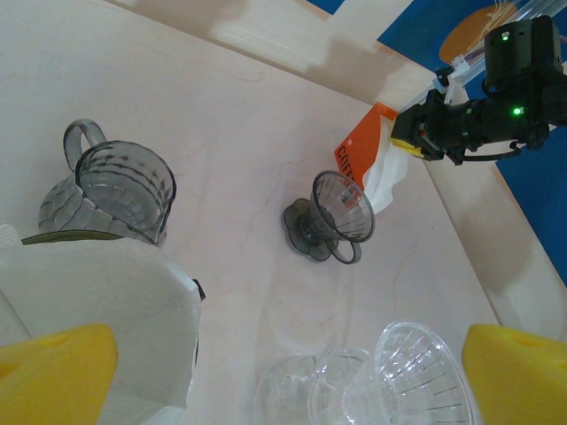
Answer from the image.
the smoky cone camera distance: 0.494m
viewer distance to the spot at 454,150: 0.466m
